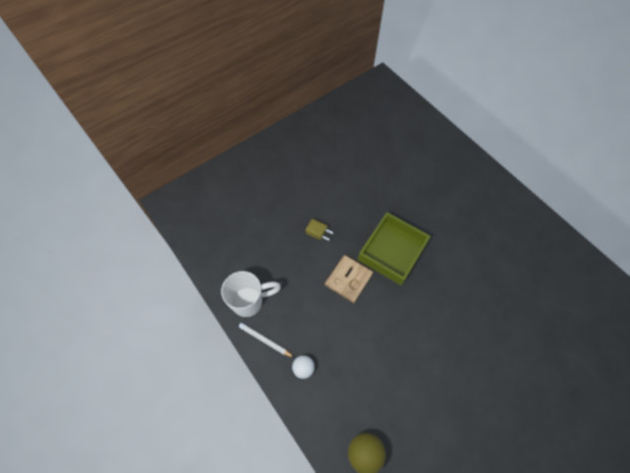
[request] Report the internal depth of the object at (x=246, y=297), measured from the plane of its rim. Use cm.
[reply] 8.0
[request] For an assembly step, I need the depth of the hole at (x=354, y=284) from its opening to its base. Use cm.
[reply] 1.2
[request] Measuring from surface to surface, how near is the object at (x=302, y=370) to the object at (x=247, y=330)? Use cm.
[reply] 1.2
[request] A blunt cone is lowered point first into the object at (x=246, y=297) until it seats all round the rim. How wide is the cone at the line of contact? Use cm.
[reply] 7.5
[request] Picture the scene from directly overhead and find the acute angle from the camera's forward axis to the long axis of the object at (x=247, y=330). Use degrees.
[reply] 60
